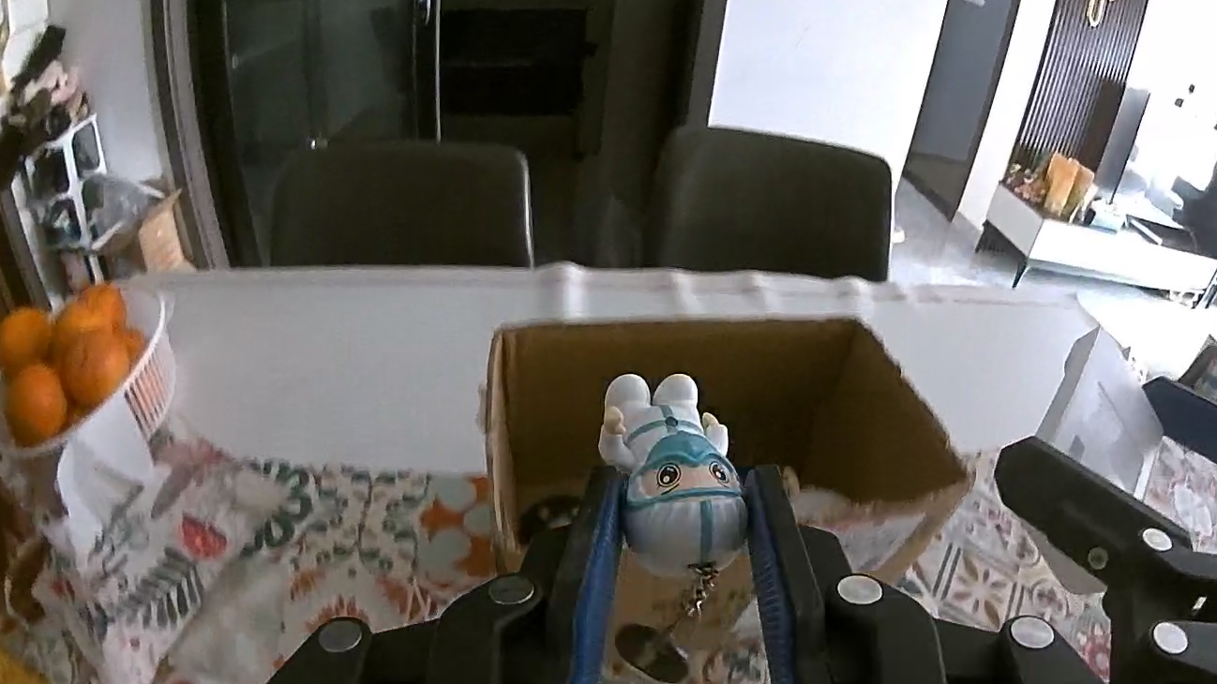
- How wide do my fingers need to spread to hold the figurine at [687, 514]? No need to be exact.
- Around 2 centimeters.
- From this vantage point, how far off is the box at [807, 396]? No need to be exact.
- Around 41 centimeters.
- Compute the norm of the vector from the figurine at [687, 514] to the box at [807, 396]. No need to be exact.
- Around 32 centimeters.
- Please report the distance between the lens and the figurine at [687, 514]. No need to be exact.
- Around 11 centimeters.
